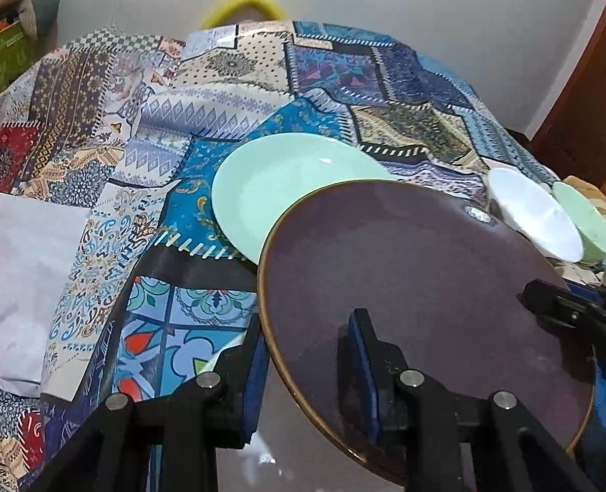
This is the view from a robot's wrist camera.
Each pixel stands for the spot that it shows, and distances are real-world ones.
| line length the point at (135, 111) to the point at (568, 144) | 2.406 m |
| camera distance difference the point at (135, 111) vs the point at (502, 381) | 0.386 m |
| shallower of the point at (378, 192) and the point at (568, 144) | the point at (378, 192) |
| 3D distance between the point at (502, 381) and the point at (212, 390) | 0.136 m |
| sensor-to-point at (212, 390) distance | 0.074 m |
| estimated depth of the point at (183, 154) | 0.391 m |
